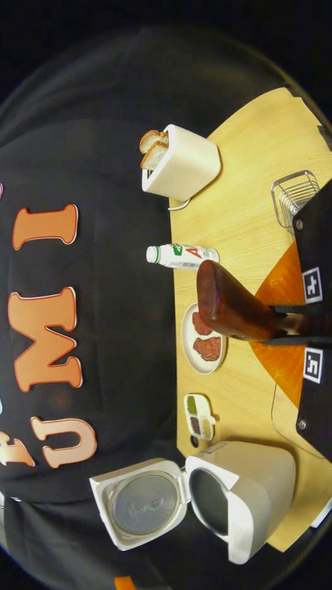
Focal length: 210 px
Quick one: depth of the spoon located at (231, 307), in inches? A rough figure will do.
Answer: Maybe 3 inches.
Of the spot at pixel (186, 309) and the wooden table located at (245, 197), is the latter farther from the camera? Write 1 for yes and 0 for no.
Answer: 0
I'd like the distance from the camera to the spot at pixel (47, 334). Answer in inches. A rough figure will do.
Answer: Looks like 23 inches.
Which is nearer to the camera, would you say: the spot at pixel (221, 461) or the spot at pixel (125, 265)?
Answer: The spot at pixel (221, 461) is in front.
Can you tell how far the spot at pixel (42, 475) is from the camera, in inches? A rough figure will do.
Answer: Roughly 19 inches from the viewpoint.
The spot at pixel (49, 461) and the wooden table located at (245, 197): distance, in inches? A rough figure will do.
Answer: It comes to 50 inches.
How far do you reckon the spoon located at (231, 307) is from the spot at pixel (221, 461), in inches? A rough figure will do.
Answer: Best guess: 15 inches.
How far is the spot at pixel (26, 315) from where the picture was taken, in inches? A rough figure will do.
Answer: Approximately 21 inches.
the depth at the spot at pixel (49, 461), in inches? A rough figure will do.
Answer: Depth: 21 inches.
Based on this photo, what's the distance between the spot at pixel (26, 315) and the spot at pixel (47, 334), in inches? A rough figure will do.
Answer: Straight line: 5 inches.
